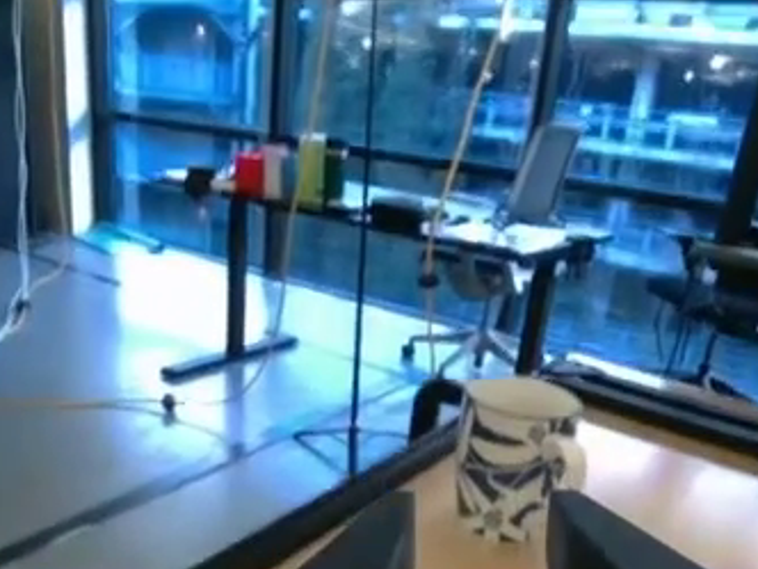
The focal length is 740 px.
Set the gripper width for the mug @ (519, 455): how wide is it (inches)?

3.6 inches, roughly.

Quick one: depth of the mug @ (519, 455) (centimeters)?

It's roughly 51.7 centimeters from the lens.

